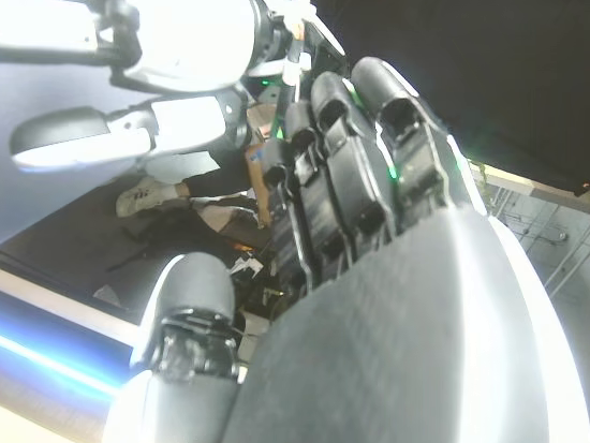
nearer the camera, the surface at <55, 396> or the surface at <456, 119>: The surface at <55, 396>
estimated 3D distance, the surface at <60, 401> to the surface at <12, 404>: 0.06m
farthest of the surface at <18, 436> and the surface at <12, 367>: The surface at <12, 367>
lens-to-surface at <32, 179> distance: 0.39m
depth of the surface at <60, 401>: 0.50m
